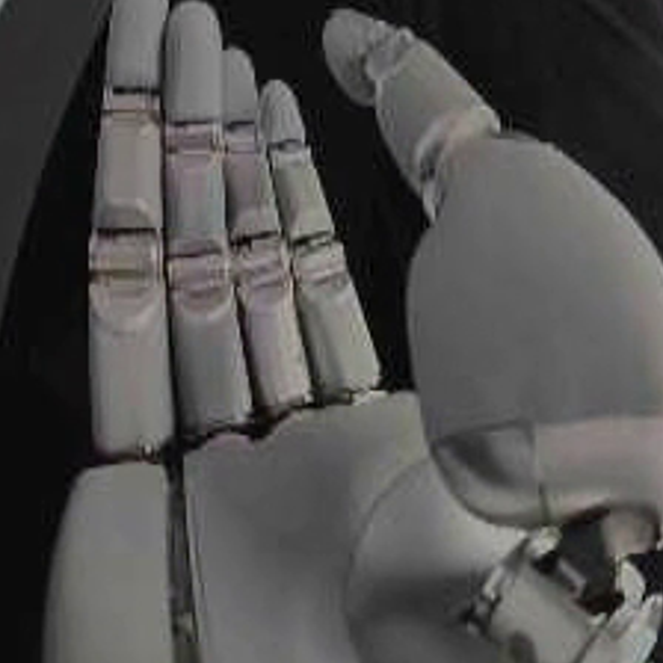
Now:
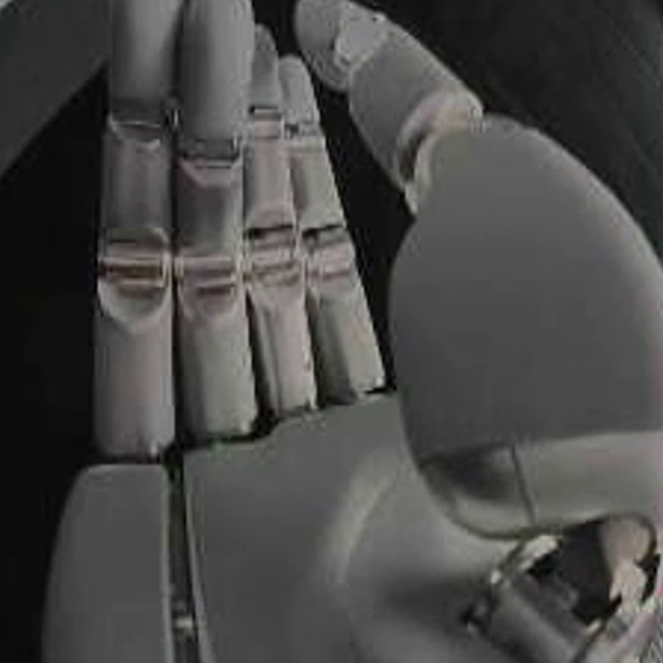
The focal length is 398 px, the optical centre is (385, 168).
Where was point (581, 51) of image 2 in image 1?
out of view
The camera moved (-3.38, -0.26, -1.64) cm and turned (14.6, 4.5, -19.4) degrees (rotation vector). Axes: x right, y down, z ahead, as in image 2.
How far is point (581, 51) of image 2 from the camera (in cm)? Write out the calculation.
Same point in image 1: out of view, so can't triangulate
Estimated depth ≈ 153.5 cm
